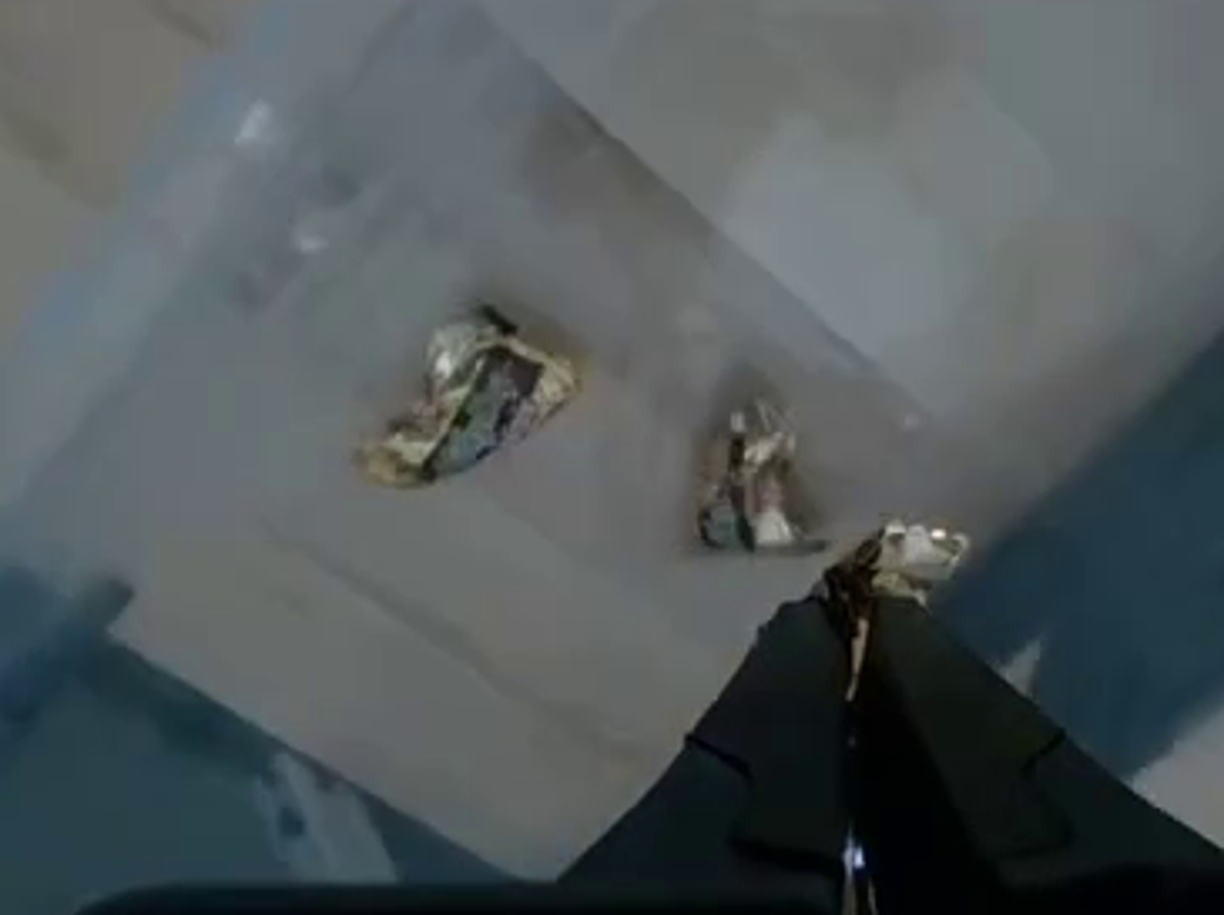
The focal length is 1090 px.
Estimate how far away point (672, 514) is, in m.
0.286
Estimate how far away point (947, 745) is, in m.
0.073
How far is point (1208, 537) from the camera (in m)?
0.293
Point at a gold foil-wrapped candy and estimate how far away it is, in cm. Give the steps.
Location: (497, 380)
Opposite edges: (420, 483), (522, 338)
Size in pixels = √((522 − 420)² + (483 − 338)²) = 177 px
True size ≈ 4.5 cm
Depth = focal length × true size ÷ size in pixels = 1090 × 4.5 ÷ 177 = 27.7 cm
